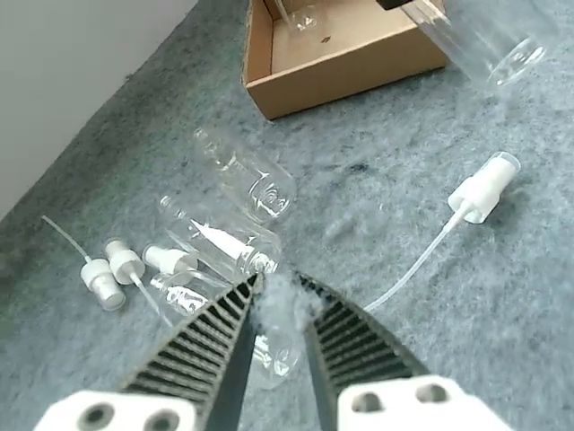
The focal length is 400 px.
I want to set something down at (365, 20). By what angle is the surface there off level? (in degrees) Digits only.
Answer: 0
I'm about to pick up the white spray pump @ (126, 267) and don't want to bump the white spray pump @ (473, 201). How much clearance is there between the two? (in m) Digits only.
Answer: 0.155
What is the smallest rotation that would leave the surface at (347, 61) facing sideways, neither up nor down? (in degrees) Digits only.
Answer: 1
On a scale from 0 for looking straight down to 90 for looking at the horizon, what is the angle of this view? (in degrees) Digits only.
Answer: 38
